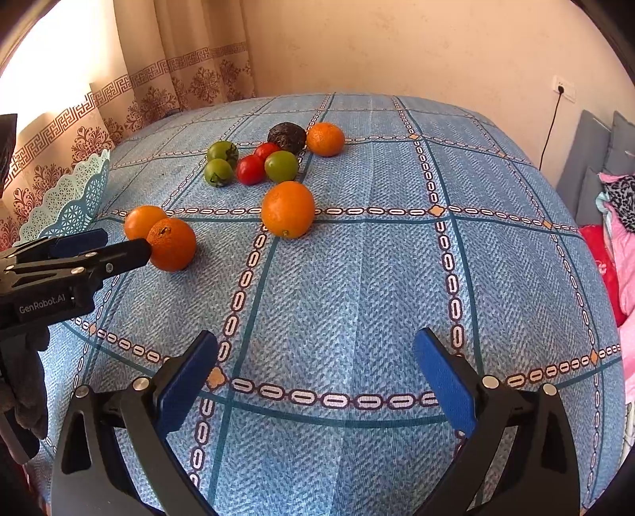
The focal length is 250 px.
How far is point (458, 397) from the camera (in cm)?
6.3
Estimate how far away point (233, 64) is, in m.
0.779
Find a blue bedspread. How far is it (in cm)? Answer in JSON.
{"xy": [439, 228], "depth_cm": 15.4}
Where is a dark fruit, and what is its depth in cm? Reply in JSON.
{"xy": [289, 137], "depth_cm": 21.9}
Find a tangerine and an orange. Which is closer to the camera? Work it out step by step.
Tangerine: at (325, 138), depth ≈ 21.4 cm
Orange: at (287, 214), depth ≈ 14.8 cm
Depths: 14.8 < 21.4
Answer: orange
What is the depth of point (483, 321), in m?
0.108
